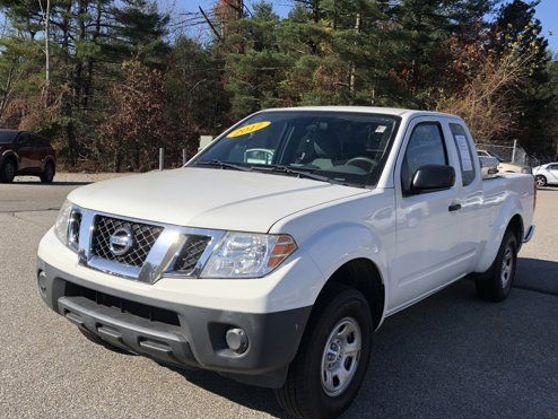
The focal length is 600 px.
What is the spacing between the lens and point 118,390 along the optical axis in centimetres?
362

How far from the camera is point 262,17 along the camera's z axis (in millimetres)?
33726

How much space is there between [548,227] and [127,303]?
1205 centimetres

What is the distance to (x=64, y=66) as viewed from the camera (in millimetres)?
32431

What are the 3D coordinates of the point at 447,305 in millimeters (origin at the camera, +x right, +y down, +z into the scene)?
(1725, 981, 6049)

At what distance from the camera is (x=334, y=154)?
14.1ft

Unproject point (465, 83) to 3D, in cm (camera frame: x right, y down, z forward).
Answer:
(1040, -703, 3326)

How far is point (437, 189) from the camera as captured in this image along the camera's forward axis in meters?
4.25

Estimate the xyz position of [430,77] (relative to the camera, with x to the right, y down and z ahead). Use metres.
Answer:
(8.73, -7.58, 34.39)

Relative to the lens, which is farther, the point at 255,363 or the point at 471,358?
the point at 471,358

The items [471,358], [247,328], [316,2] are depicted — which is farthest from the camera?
[316,2]

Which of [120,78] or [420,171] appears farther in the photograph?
[120,78]

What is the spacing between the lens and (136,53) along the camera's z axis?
107 feet

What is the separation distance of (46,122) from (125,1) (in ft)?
24.9

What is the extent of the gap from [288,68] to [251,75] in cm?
352

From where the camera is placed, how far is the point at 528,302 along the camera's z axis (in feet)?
20.9

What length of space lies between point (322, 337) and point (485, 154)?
20292 millimetres

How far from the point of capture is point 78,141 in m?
32.3

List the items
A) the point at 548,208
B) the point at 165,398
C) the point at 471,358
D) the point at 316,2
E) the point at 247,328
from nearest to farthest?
1. the point at 247,328
2. the point at 165,398
3. the point at 471,358
4. the point at 548,208
5. the point at 316,2

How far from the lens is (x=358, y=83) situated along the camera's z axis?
30.4 m

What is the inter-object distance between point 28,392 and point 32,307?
1.79m

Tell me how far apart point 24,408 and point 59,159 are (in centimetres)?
3080
